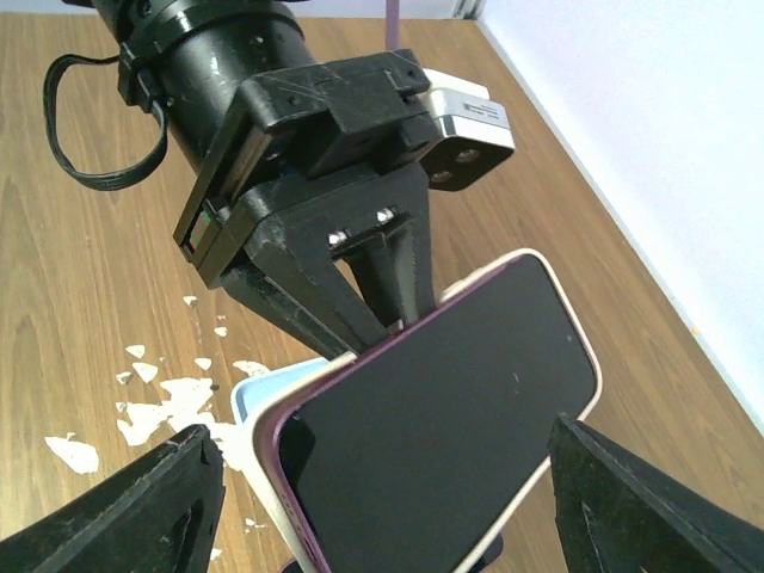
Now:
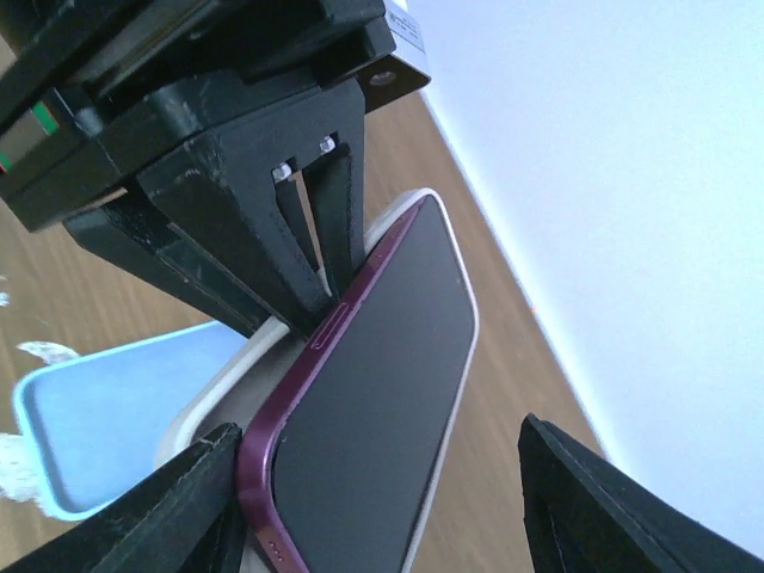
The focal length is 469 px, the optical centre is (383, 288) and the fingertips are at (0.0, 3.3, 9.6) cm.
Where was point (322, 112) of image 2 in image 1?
[379, 192]
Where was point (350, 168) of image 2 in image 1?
[413, 232]
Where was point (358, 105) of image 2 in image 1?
[418, 182]
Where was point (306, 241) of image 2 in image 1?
[389, 290]
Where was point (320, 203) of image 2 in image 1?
[398, 259]
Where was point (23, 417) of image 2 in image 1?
[236, 411]
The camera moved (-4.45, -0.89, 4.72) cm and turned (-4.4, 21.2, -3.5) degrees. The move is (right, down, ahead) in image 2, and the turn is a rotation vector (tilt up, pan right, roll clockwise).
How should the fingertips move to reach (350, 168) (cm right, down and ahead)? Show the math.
In image 1: (413, 232)
Lens distortion: small
Corrected for the turn = (413, 232) rotated by (4.4, -21.2, 3.5) degrees = (239, 188)
Disparity in x = 239 − 350 = -111 px
Pixels from centre = 239 − 383 = -144 px
Depth = (focal length × move right − pixels from centre × move ahead) ÷ disparity = (469 × (-4.45) − (-144) × 4.72) ÷ (-111) = (-2087.05 − (-679.68)) ÷ (-111) = -1407.37 ÷ (-111) = 12.7 cm
Right of the camera = (x − centre x) × depth ÷ focal length = (350 − 383) × 12.7 ÷ 469 = -0.9 cm
Down from the camera = (y − centre y) × depth ÷ focal length = (168 − 288) × 12.7 ÷ 469 = -3.2 cm
From the fingertips = (right, down, depth) − fingertips = (-0.9, -3.2, 12.7) − (0.0, 3.3, 9.6) = (-0.9, -6.5, 3.1) cm
Is that point where the fingertips would close? no
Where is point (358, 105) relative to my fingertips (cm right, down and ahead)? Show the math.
In image 1: (418, 182)
Lens distortion: small
Corrected for the turn = (418, 182) rotated by (4.4, -21.2, 3.5) degrees = (247, 135)
Disparity in x = 247 − 358 = -111 px
Pixels from centre = 247 − 383 = -136 px
Depth = (focal length × move right − pixels from centre × move ahead) ÷ disparity = (469 × (-4.45) − (-136) × 4.72) ÷ (-111) = (-2087.05 − (-641.92)) ÷ (-111) = -1445.13 ÷ (-111) = 13.0 cm
Right of the camera = (x − centre x) × depth ÷ focal length = (358 − 383) × 13.0 ÷ 469 = -0.7 cm
Down from the camera = (y − centre y) × depth ÷ focal length = (105 − 288) × 13.0 ÷ 469 = -5.1 cm
From the fingertips = (right, down, depth) − fingertips = (-0.7, -5.1, 13.0) − (0.0, 3.3, 9.6) = (-0.7, -8.4, 3.4) cm
Is that point where the fingertips would close? no
